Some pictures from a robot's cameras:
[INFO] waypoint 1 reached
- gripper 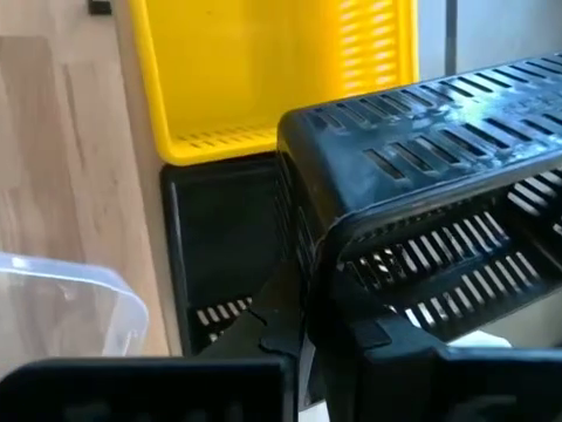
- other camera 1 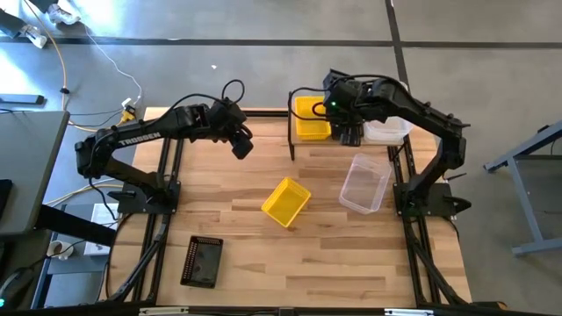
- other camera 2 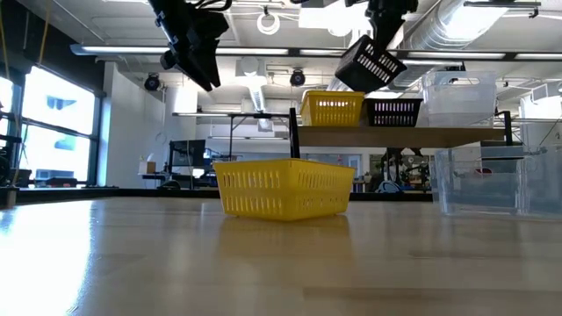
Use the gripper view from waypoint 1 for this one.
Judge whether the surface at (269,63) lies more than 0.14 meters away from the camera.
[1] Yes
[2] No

[1]

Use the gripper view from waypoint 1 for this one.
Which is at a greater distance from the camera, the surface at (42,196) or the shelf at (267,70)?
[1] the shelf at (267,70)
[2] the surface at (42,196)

[2]

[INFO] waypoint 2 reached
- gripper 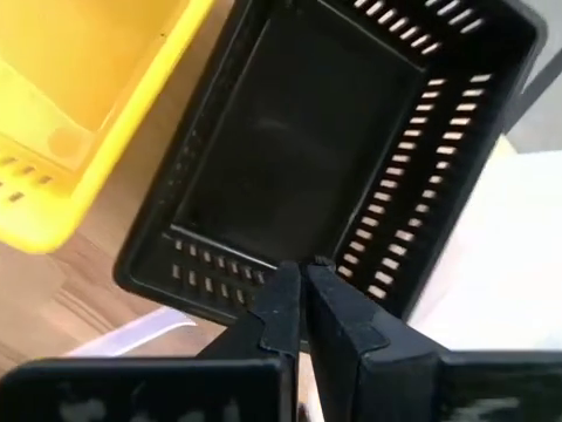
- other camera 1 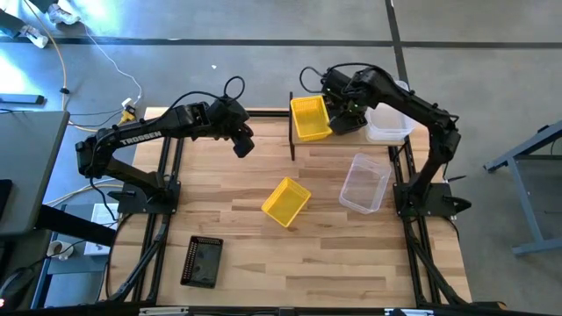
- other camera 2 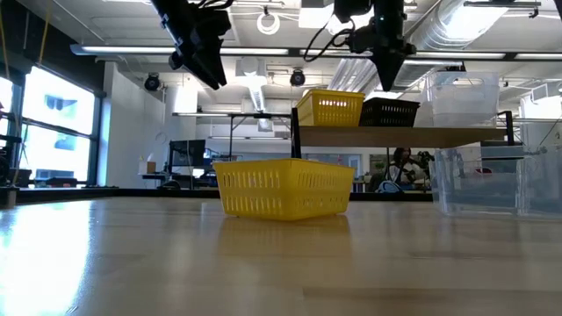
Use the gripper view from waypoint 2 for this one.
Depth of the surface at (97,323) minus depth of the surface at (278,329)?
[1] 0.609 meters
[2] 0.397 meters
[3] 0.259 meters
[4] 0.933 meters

[3]

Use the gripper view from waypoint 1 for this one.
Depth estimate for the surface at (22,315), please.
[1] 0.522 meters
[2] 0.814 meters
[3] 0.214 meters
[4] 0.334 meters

[4]

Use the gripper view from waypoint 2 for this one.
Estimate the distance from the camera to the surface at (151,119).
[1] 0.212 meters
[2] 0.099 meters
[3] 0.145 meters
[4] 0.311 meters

[4]

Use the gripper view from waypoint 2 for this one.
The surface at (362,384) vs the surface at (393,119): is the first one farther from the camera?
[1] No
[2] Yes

[1]

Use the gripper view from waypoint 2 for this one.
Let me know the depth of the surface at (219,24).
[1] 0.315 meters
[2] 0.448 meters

[1]

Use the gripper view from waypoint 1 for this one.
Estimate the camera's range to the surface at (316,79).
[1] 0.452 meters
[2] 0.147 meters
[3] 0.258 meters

[3]

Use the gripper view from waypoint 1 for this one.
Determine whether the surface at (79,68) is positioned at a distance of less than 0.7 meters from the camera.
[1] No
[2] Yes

[2]

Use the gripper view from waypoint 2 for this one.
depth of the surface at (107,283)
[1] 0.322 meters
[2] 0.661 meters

[1]

